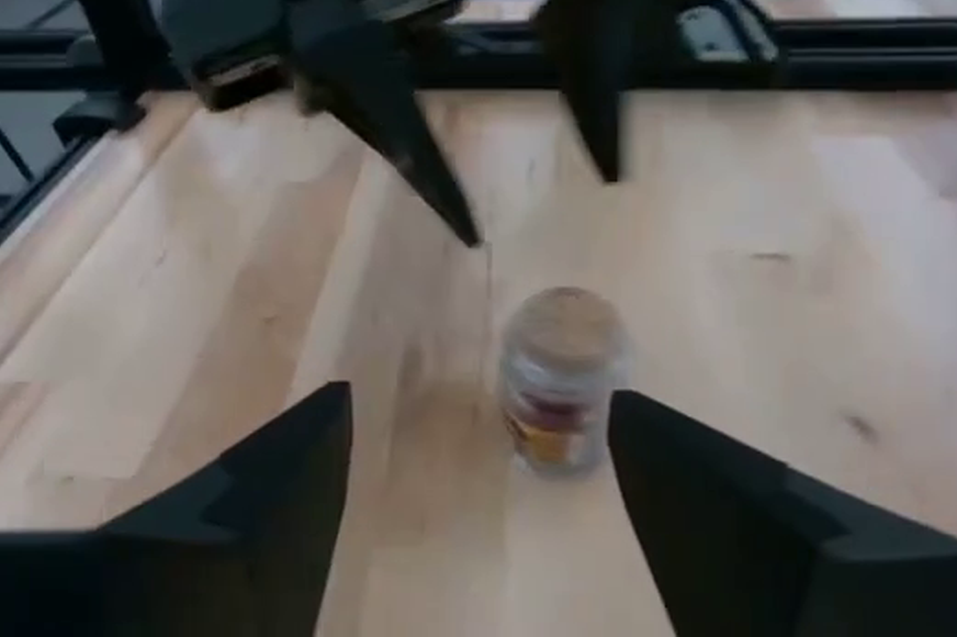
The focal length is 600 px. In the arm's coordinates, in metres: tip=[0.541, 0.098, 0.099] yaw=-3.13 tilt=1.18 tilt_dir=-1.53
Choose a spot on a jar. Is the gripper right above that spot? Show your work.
Jar: at (561, 379)
Spot straight below the gripper: (488, 618)
Gap right in the picture ≈ 0.025 m
Gap up in the picture ≈ 0.048 m
Picture right, in the arm's axes = (cos(yaw), sin(yaw)) = (cos(-3.13), sin(-3.13)) = (-1.000, -0.012)
Picture up, in the arm's axes = (-sin(yaw), cos(yaw)) = (0.012, -1.000)
Move = gap right * picture right + gap up * picture up = 0.025 * (-1.000, -0.012) + 0.048 * (0.012, -1.000) = (-0.024, -0.048) m
Goal = tip + move = (0.541, 0.098) + (-0.024, -0.048) = (0.517, 0.050) m
Distance to move = sqrt((-0.024)^2 + (-0.048)^2) = 0.054 m
Lined up (within 0.02 m)? 0.054 >= 0.02, so no
